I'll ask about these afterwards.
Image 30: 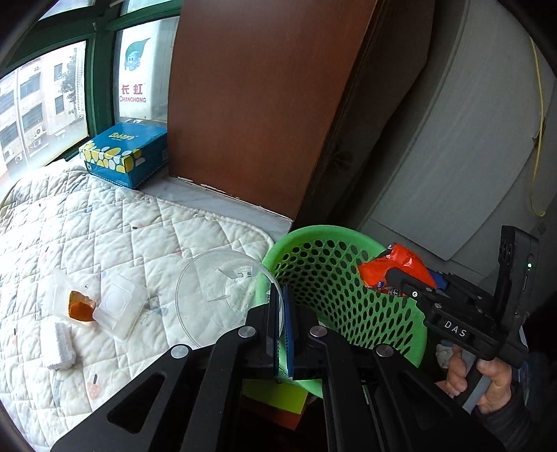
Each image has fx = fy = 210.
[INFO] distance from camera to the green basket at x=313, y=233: 33 cm
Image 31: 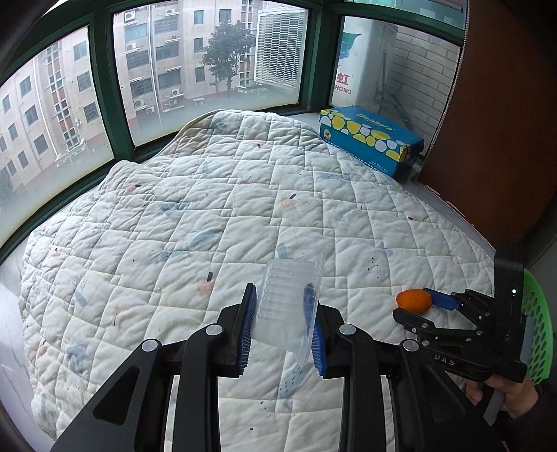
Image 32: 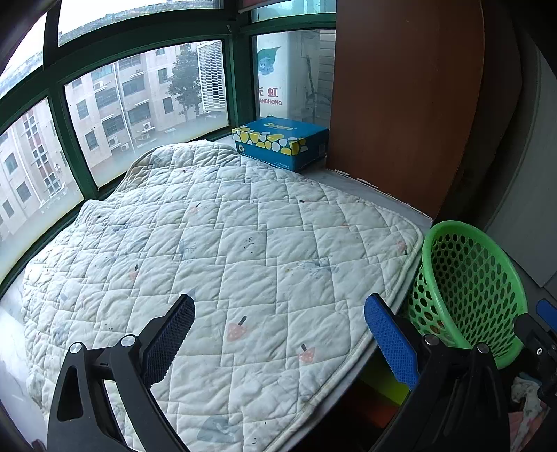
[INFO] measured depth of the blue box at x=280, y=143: 46 cm
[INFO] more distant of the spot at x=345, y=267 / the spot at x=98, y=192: the spot at x=98, y=192
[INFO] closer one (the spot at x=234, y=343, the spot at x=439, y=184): the spot at x=234, y=343
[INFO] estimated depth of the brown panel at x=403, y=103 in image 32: 30 cm
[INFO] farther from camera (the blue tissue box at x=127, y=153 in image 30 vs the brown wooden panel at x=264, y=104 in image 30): the blue tissue box
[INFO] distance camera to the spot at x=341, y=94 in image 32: 37 cm
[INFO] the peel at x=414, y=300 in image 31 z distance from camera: 21 cm
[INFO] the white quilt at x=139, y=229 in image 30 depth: 32 cm
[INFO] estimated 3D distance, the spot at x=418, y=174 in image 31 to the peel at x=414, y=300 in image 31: 39 cm
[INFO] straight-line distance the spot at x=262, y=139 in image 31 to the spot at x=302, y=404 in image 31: 50 cm
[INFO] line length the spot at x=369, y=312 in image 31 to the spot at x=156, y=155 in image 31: 53 cm
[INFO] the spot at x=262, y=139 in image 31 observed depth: 47 cm
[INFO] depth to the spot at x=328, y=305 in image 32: 27 cm
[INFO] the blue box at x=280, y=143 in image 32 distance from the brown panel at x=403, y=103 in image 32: 29 cm
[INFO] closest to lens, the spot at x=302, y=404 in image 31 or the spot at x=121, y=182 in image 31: the spot at x=302, y=404 in image 31
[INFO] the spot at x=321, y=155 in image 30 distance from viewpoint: 31 cm
